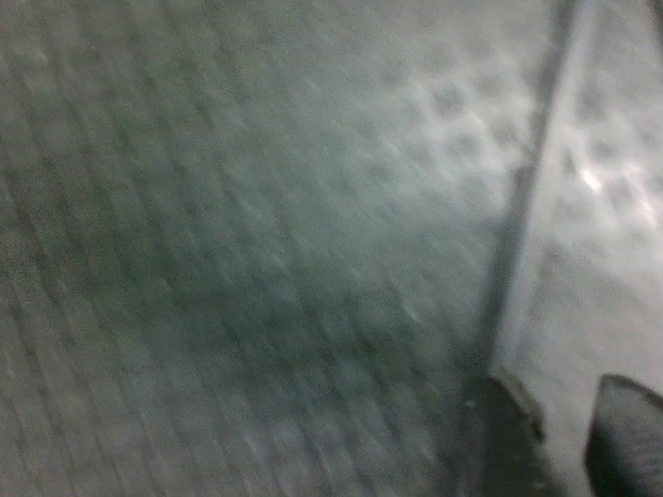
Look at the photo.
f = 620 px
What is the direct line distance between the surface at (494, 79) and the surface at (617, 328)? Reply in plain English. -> Straight line: 6.7cm.
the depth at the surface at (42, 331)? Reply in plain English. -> 16.1cm.
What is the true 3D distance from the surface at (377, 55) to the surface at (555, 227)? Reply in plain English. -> I'd say 6.0cm.
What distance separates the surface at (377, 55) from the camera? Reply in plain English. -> Its depth is about 15.2cm.
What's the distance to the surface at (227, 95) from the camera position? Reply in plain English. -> Roughly 15.5cm from the viewpoint.
